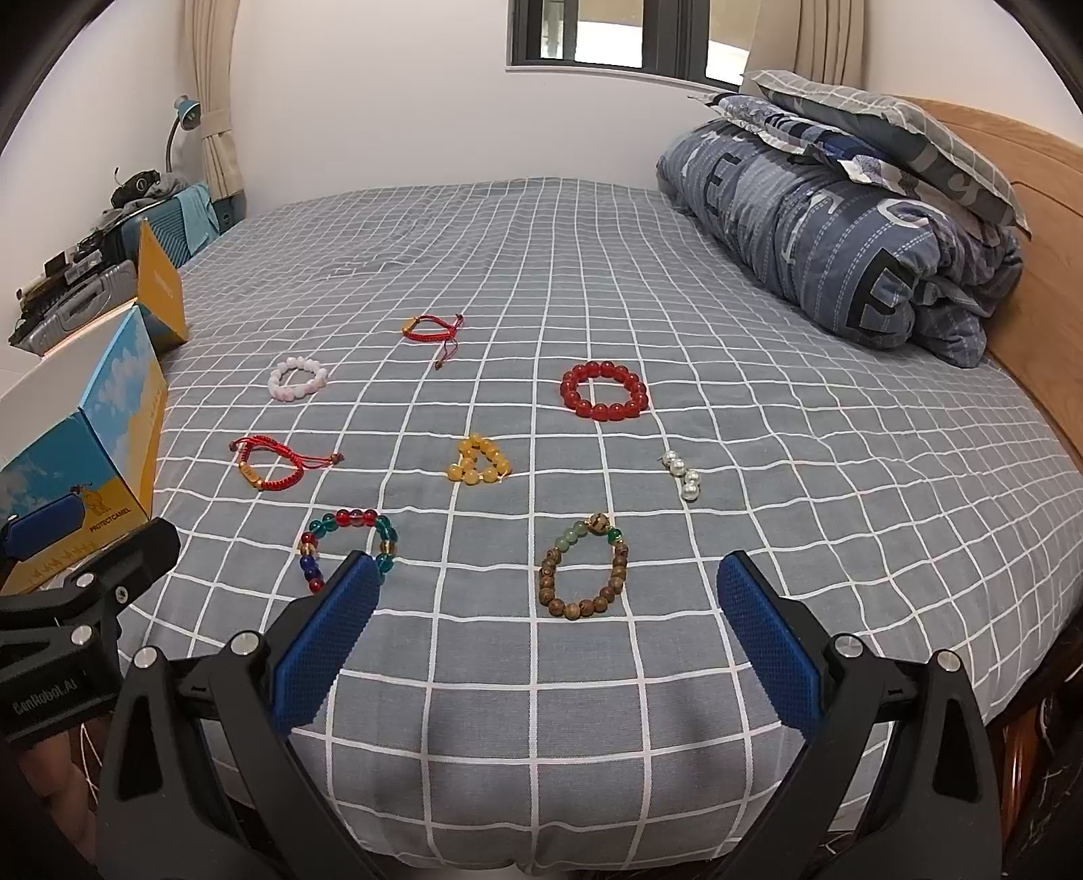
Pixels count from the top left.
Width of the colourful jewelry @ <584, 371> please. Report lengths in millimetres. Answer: Something like 74 mm.
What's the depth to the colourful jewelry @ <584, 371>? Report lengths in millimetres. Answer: I'd estimate 368 mm.
